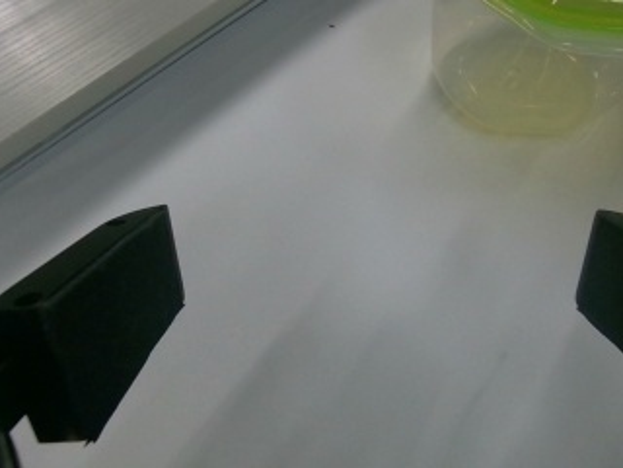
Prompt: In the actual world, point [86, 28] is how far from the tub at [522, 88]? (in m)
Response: 0.206 metres

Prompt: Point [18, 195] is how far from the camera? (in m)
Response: 0.180 metres

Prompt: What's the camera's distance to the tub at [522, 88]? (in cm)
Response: 18.0 centimetres

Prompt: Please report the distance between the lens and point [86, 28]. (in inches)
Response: 8.3 inches

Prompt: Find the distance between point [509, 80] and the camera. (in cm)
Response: 18.4 centimetres

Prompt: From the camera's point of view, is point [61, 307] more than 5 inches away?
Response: Nope

